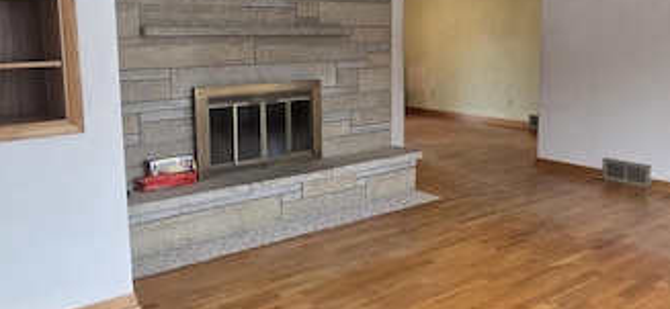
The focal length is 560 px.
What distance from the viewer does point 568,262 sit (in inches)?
120

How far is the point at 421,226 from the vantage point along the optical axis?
361 centimetres

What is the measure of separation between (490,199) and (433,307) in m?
1.84

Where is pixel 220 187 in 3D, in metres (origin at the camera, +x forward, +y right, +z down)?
(3.30, -0.68, 0.18)

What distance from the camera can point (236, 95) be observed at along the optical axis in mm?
3648

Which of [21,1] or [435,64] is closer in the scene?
[21,1]

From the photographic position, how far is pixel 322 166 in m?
3.84

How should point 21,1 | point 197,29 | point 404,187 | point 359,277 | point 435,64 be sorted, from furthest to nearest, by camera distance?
1. point 435,64
2. point 404,187
3. point 197,29
4. point 359,277
5. point 21,1

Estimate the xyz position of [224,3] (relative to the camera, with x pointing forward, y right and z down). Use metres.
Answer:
(3.56, -0.72, -0.99)

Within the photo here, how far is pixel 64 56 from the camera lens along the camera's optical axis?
2.15 m

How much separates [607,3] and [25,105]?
428 centimetres

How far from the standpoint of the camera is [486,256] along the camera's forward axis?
3114 millimetres

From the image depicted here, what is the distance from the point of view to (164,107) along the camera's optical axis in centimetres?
341

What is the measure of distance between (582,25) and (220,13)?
3.10 meters

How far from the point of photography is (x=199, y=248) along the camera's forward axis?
10.5 ft

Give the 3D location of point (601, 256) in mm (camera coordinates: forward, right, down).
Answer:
(3127, 1440, 545)

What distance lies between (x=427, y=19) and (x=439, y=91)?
1.13m

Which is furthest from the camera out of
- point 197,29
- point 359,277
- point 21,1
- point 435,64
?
point 435,64

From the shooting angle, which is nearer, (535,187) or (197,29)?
(197,29)

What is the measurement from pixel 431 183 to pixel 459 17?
4171 mm

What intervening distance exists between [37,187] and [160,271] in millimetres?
893

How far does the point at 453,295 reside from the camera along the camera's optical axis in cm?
266

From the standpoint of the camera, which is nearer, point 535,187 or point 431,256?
point 431,256
